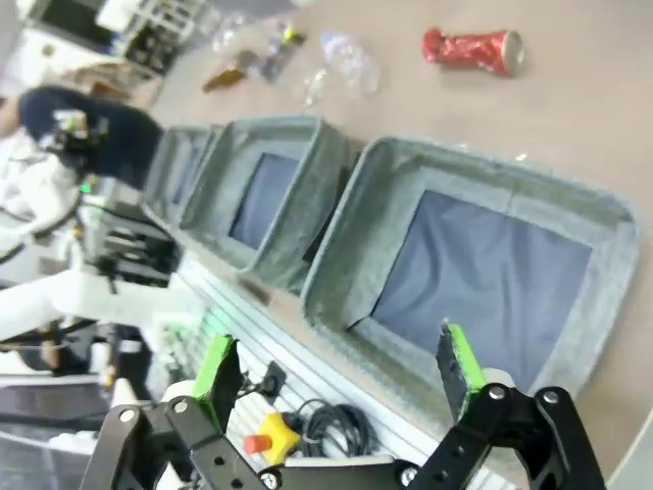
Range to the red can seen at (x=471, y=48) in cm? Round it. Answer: 36
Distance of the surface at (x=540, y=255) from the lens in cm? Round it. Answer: 31
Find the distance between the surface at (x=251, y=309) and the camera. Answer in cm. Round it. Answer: 82
